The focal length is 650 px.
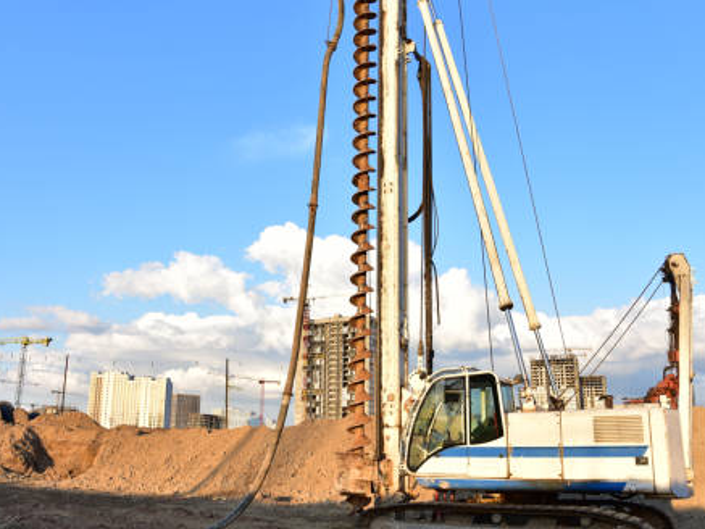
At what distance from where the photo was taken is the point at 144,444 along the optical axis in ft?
92.3

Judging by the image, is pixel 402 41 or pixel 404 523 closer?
pixel 404 523

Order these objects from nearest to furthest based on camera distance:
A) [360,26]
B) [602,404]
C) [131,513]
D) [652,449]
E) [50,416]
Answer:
[652,449]
[602,404]
[360,26]
[131,513]
[50,416]

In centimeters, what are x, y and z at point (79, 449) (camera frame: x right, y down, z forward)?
(-1258, 852, 2935)

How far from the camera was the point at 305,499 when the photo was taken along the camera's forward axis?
21.3m

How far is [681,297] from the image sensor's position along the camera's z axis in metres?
11.4

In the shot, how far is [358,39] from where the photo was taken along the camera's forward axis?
13473mm

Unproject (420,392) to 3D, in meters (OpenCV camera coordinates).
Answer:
(1.15, 2.18, 10.91)

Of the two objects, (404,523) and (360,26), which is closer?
(404,523)

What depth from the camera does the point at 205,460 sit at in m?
26.1

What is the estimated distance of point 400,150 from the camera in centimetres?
1313

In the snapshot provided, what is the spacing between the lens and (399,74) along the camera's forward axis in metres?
13.5

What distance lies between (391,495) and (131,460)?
19.9m

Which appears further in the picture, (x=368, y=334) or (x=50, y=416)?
(x=50, y=416)

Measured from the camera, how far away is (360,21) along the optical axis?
1342 centimetres

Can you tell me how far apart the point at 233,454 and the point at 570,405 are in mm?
17517

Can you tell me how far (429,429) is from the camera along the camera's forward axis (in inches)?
412

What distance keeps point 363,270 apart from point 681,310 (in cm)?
569

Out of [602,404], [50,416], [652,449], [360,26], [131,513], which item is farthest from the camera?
[50,416]

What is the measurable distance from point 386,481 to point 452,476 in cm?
164

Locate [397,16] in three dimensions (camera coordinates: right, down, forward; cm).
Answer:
(94, -513, 1364)

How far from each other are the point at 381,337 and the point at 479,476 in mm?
3274

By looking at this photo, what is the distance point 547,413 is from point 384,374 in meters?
3.14
